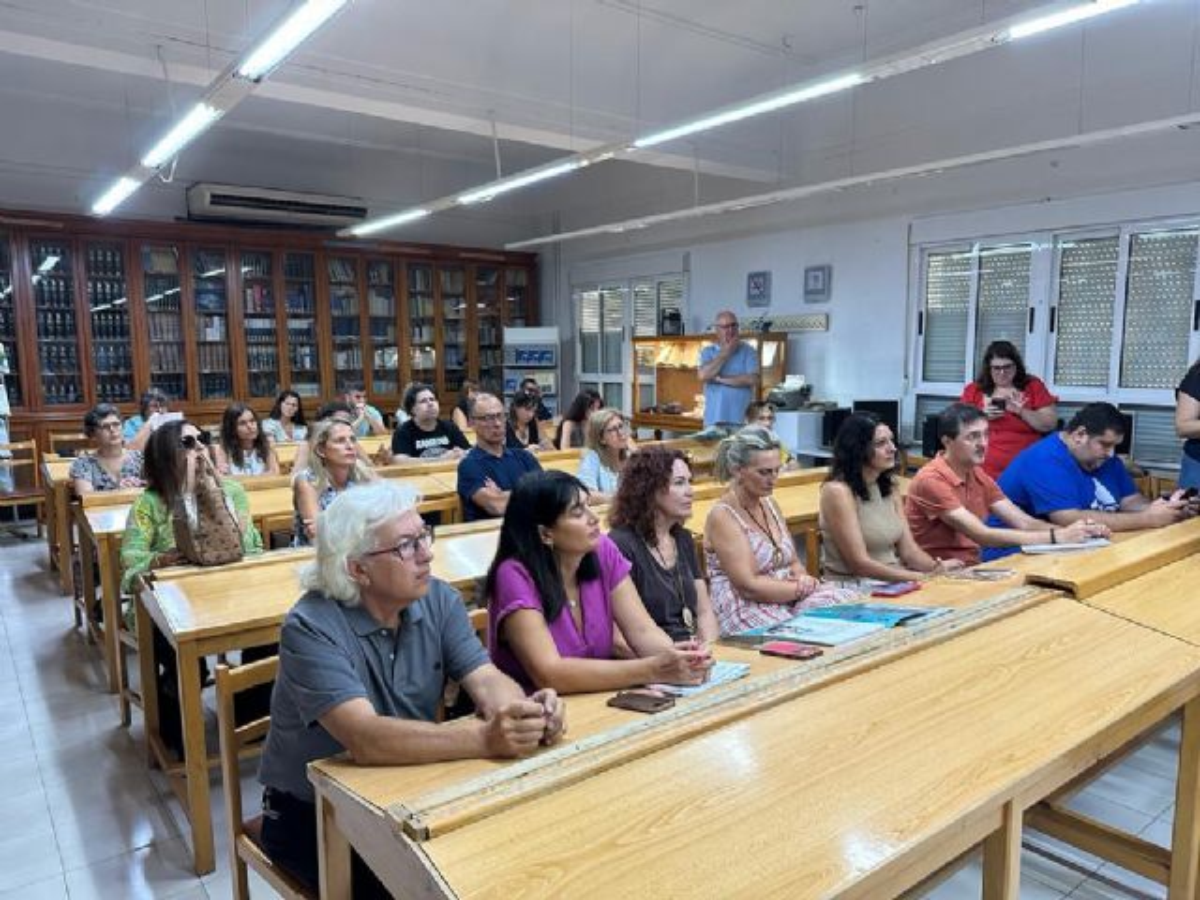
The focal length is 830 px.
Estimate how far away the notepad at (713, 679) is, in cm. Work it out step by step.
Edge pixels: (648, 687), (749, 666)
Physical size ≈ 21.3 cm
Size in the image = sqrt((749 - 648)^2 + (687 - 666)^2) = 103 px
Distance from the camera = focal length * physical size / size in the image = 830 * 21.3 / 103 = 171.6 cm
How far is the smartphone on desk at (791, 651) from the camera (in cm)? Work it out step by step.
Edge pixels: (759, 647), (823, 653)
Physical size ≈ 14.2 cm
Size in the image = sqrt((823 - 759)^2 + (653 - 647)^2) = 64 px
Distance from the camera = focal length * physical size / size in the image = 830 * 14.2 / 64 = 184.2 cm
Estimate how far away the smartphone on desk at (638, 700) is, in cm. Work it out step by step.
Edge pixels: (612, 696), (674, 705)
Physical size ≈ 12.1 cm
Size in the image = sqrt((674 - 612)^2 + (705 - 696)^2) = 63 px
Distance from the camera = focal length * physical size / size in the image = 830 * 12.1 / 63 = 159.4 cm
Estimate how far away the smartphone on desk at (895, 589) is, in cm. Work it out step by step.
Edge pixels: (870, 592), (919, 587)
Physical size ≈ 14.3 cm
Size in the image = sqrt((919 - 870)^2 + (592 - 587)^2) = 49 px
Distance from the camera = focal length * physical size / size in the image = 830 * 14.3 / 49 = 242.2 cm
